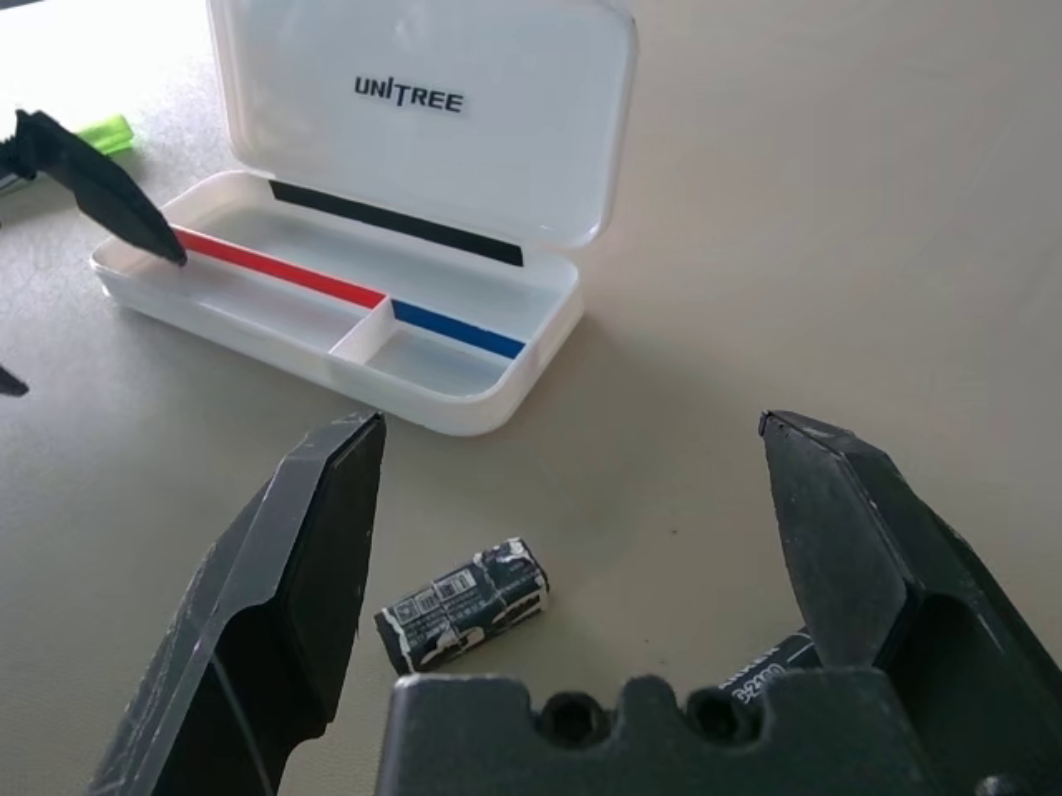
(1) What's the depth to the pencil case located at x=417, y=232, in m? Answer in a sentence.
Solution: The pencil case located at x=417, y=232 lies at roughly 0.288 metres from the camera.
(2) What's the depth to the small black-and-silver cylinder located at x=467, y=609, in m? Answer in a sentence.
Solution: The small black-and-silver cylinder located at x=467, y=609 lies at roughly 0.163 metres from the camera.
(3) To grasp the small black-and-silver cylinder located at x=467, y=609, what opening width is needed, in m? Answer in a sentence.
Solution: Width-wise, the small black-and-silver cylinder located at x=467, y=609 comes in at 0.019 metres.
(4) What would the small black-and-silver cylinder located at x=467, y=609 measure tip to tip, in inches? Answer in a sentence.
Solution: At full length, the small black-and-silver cylinder located at x=467, y=609 measures close to 1.7 inches.
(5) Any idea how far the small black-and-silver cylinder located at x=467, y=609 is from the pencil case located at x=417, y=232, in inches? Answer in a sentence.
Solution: The pencil case located at x=417, y=232 lies at a distance from the small black-and-silver cylinder located at x=467, y=609 of about 7.1 inches.
